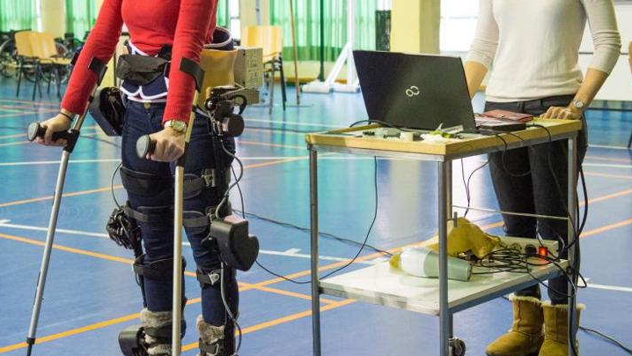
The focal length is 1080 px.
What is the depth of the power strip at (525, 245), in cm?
335.7
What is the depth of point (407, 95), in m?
3.086
